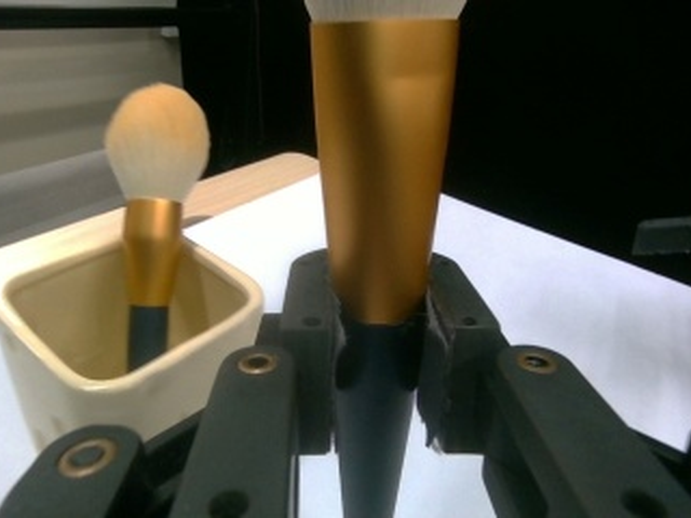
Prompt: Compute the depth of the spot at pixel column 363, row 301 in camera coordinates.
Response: 0.075 m

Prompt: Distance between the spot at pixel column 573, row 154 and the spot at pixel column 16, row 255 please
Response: 0.845 m

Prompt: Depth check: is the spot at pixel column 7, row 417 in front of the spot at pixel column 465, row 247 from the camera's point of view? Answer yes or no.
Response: Yes

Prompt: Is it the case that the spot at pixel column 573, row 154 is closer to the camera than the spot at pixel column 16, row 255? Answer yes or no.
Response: No

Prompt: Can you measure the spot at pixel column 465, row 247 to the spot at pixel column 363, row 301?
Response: 0.423 m

